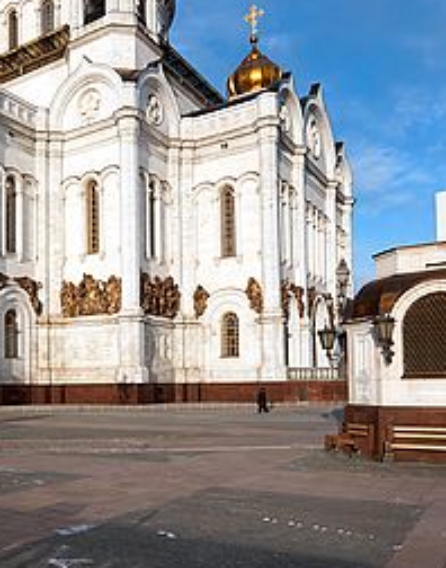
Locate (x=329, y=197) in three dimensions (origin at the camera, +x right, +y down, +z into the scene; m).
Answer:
(7.44, -5.98, 45.46)

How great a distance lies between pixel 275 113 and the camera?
116 feet

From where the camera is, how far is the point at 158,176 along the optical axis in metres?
34.7

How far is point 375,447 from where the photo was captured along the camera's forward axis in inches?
436

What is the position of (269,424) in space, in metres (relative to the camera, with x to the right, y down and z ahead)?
(1.43, 4.64, 19.30)

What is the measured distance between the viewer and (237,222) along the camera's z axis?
35.4m

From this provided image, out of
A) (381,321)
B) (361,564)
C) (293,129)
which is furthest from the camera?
(293,129)

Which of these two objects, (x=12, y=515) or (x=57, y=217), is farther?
(x=57, y=217)

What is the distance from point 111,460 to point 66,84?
2893 cm

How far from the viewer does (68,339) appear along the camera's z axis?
104ft

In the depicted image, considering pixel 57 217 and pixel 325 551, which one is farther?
pixel 57 217

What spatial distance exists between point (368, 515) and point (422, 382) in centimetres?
476

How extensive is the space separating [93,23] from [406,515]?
120 ft

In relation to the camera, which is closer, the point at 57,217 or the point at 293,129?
the point at 57,217

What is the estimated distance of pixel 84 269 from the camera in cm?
3238

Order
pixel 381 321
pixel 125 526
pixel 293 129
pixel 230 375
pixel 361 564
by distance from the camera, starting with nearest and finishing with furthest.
pixel 361 564
pixel 125 526
pixel 381 321
pixel 230 375
pixel 293 129

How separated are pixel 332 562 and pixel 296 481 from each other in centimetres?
392

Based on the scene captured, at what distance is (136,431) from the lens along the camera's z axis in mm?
16808

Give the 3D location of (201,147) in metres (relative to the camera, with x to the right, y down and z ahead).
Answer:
(-1.49, -7.91, 36.83)

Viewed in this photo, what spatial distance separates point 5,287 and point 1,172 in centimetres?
620

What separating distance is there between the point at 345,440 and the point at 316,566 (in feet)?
23.5

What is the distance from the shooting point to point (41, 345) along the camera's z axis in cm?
3147

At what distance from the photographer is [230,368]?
3338 cm
